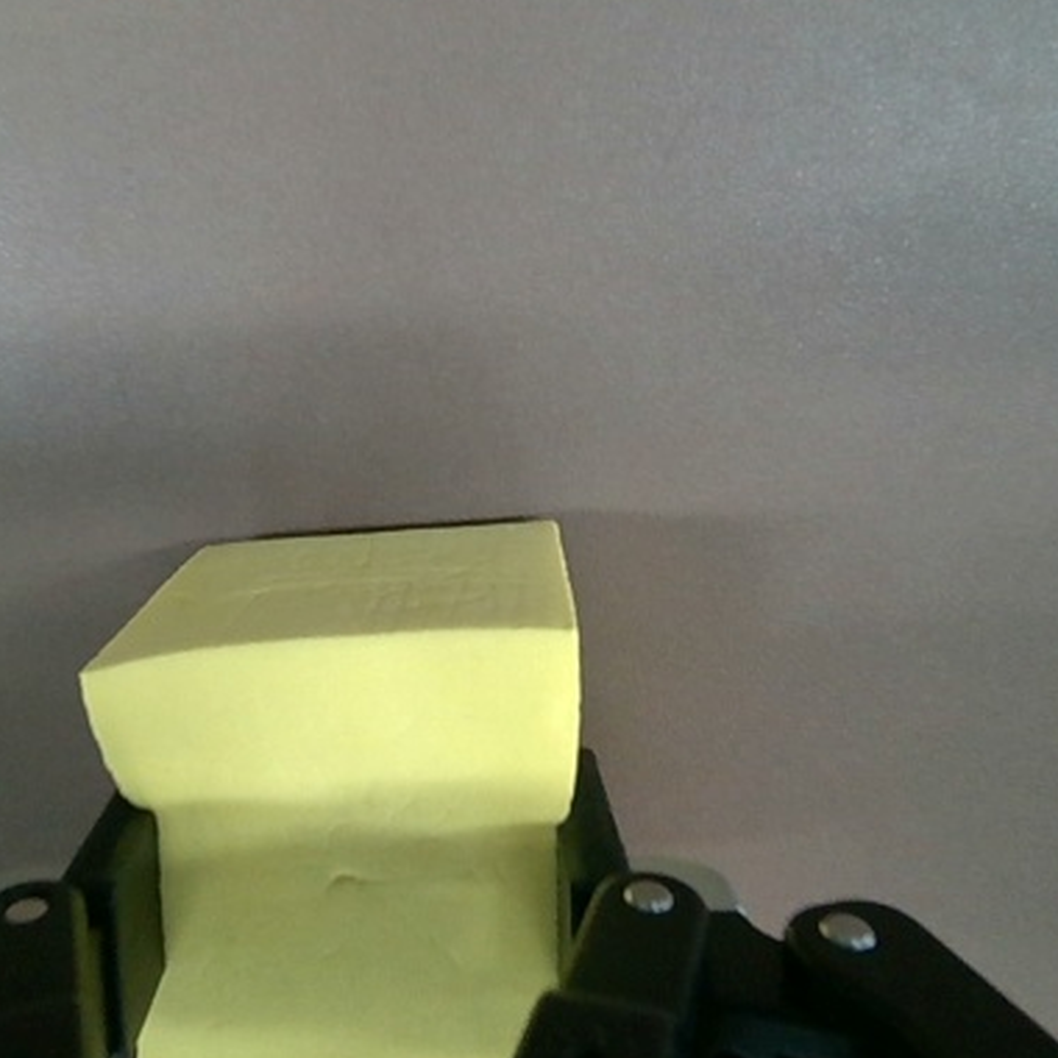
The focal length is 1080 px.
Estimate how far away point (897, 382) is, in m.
0.187
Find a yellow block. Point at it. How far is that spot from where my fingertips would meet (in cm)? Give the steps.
Where the fingertips would meet: pixel (364, 800), depth ≈ 16.4 cm
Yellow block: pixel (338, 716), depth ≈ 13.2 cm
Forward = object depth - fingertip depth = 13.2 - 16.4 = -3.2 cm
Right of the fingertips ≈ -0.1 cm
Down from the fingertips ≈ -2.2 cm
Straight-line distance = √(forward² + right² + down²) = √((-3.2)² + (-0.1)² + (-2.2)²) = 3.9 cm
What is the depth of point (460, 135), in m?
0.189
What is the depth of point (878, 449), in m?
0.189
